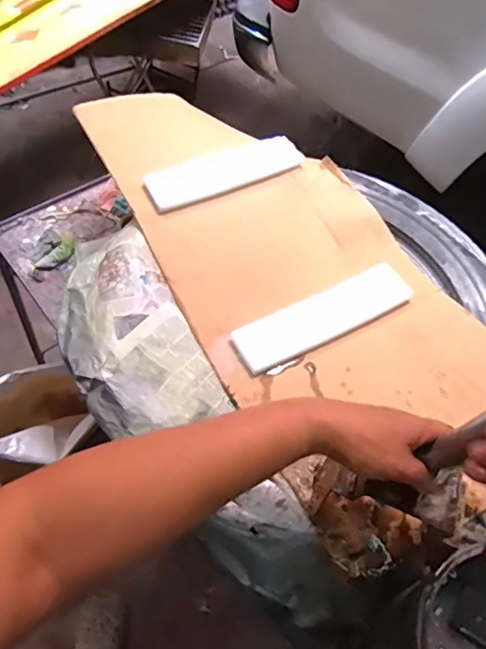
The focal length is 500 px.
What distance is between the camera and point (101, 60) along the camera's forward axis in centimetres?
224.1

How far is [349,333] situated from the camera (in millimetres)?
776

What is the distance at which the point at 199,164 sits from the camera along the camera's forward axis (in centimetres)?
89.3

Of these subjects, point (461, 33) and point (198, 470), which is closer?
point (198, 470)

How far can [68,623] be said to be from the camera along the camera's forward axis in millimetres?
1231

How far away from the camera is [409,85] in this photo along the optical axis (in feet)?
4.375

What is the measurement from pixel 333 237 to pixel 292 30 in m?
0.817

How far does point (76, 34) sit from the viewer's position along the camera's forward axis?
1330 mm

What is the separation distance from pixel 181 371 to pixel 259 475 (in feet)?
0.966

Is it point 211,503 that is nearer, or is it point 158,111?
point 211,503

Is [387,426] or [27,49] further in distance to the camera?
[27,49]

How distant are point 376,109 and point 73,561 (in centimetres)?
142.0

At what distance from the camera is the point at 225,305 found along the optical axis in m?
0.796

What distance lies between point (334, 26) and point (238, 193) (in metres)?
0.754

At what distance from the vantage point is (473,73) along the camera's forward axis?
121.9cm

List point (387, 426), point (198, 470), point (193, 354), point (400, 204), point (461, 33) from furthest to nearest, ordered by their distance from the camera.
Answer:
point (461, 33), point (400, 204), point (193, 354), point (387, 426), point (198, 470)

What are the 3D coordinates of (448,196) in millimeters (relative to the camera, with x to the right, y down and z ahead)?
(666, -421, 1688)

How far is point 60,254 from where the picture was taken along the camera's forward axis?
1.025 metres

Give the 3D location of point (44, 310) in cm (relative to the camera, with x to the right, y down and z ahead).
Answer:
(-40.9, -3.0, 100.1)

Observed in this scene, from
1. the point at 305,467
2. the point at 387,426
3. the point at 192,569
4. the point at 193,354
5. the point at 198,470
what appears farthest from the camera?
the point at 192,569

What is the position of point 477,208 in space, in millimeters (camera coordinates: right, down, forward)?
(740, -372, 1655)

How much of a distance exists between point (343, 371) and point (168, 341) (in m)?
0.257

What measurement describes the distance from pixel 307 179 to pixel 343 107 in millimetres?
714
